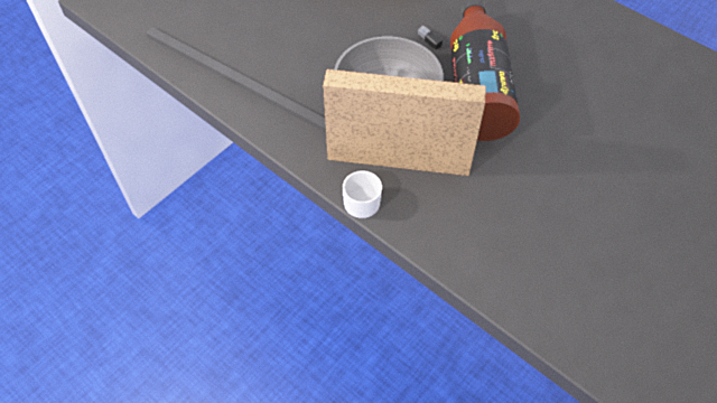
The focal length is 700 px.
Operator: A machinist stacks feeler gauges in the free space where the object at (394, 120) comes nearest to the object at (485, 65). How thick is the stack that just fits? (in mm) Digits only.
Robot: 26
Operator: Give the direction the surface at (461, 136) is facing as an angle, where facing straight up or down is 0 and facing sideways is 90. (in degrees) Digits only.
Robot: 90
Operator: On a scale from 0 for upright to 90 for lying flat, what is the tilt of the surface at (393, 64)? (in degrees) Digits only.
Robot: 36
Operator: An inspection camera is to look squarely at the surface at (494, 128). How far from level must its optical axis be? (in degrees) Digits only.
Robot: 0
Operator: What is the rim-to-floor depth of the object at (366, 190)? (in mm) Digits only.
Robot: 30
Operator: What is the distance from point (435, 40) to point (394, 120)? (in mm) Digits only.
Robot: 216
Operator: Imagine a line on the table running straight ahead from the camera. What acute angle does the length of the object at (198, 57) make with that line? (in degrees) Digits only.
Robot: 56
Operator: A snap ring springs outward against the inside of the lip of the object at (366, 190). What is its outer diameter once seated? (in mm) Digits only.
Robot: 40
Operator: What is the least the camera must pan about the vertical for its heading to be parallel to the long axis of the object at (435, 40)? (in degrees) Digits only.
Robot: 37
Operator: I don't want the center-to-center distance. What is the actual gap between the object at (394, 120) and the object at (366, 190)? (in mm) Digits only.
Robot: 33
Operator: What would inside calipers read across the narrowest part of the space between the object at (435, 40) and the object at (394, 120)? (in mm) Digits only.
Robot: 174
